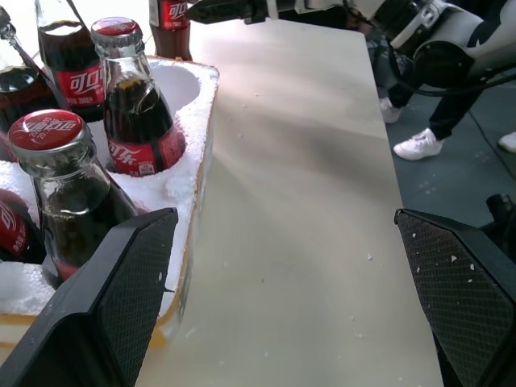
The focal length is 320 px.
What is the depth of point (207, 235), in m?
0.293
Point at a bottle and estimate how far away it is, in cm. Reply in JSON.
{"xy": [147, 145], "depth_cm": 21.5}
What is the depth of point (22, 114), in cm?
19.9
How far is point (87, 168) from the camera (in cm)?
13.2
